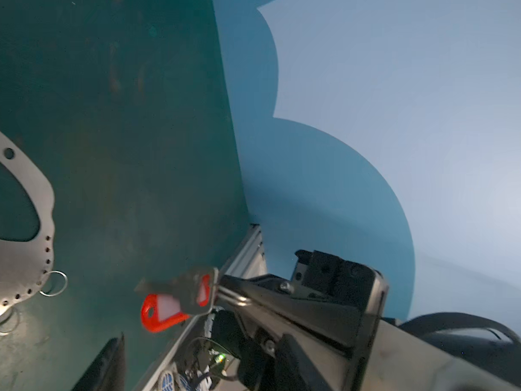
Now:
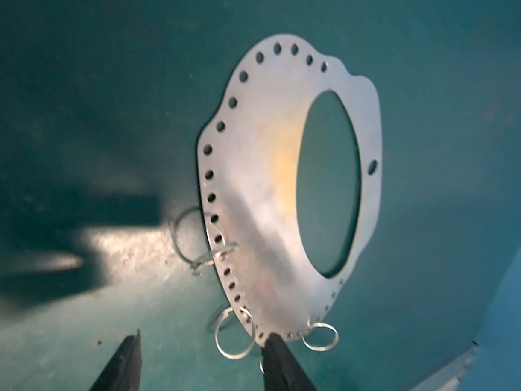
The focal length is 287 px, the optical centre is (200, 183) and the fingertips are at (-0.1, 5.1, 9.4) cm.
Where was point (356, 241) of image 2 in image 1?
[38, 205]
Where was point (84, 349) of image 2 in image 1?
out of view
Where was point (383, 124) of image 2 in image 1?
out of view
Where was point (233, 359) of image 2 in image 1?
out of view
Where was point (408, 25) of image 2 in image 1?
out of view
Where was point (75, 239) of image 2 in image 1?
out of view
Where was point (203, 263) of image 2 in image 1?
out of view
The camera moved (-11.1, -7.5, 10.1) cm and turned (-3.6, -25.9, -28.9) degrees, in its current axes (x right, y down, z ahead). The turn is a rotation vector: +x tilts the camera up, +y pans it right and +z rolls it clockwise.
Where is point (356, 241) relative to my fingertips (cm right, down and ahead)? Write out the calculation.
Match in image 1: (38, 205)
Lens distortion: small
Without the rotation = (38, 205) rotated by (3.6, 25.9, 28.9) degrees = (190, 145)
Disparity in x = 190 - 356 = -166 px
Pixels from centre = 190 - 200 = -10 px
Depth = (focal length * move right - pixels from centre * move ahead) / disparity = (287 * (-11.1) - (-10) * 10.1) / (-166) = (-3185.7 - (-101)) / (-166) = -3084.7 / (-166) = 18.6 cm
Right of the camera: about 10.2 cm
Down from the camera: about 3.5 cm
From the fingertips = (right, down, depth) - fingertips = (10.2, 3.5, 18.6) - (-0.1, 5.1, 9.4) = (10.3, -1.6, 9.2) cm
Between the fingers? no
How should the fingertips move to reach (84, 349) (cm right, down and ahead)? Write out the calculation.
Match in image 1: out of view, so can't triangulate
Depth by eye: about 11.3 cm
Right of the camera: about -4.6 cm
Down from the camera: about 6.0 cm
From the fingertips = (right, down, depth) - fingertips = (-4.6, 6.0, 11.3) - (-0.1, 5.1, 9.4) = (-4.5, 0.9, 1.9) cm
Between the fingers? maybe
